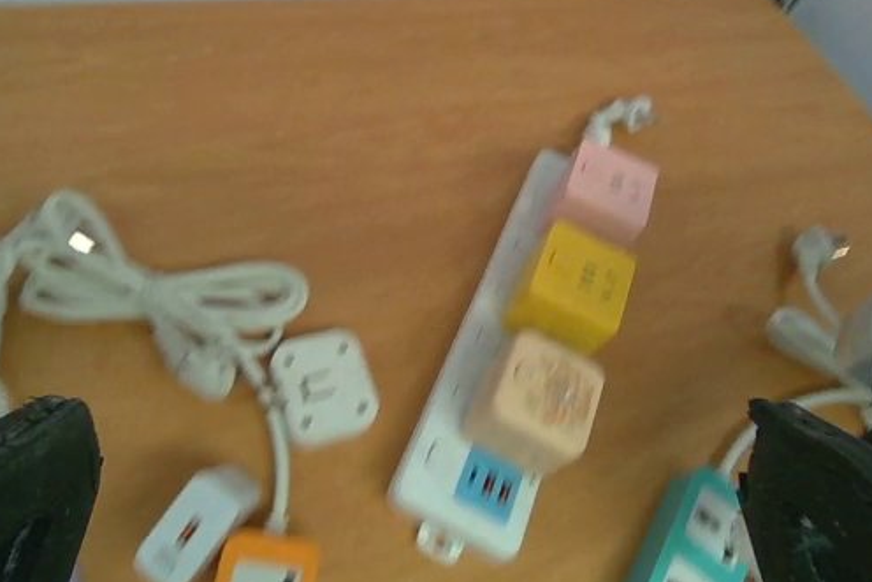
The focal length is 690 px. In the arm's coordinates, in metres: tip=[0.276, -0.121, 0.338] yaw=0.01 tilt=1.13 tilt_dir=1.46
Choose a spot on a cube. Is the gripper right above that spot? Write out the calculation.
Cube: pixel (531, 410)
Where the gripper would land: below the image
Offset right in the image ≈ 0.121 m
Offset up in the image ≈ 0.101 m
Image right, in the arm's axes = (cos(yaw), sin(yaw)) = (cos(0.01), sin(0.01)) = (1.000, 0.010)
Image up, in the arm's axes = (-sin(yaw), cos(yaw)) = (-0.010, 1.000)
Move = offset right × image right + offset up × image up = 0.121 × (1.000, 0.010) + 0.101 × (-0.010, 1.000) = (0.120, 0.102) m
New position = tip + move = (0.276, -0.121) + (0.120, 0.102) = (0.396, -0.019) m
Distance to move = √(0.120² + 0.102²) = 0.157 m
Lined up (within 0.02 m)? 0.157 ≥ 0.02, so no
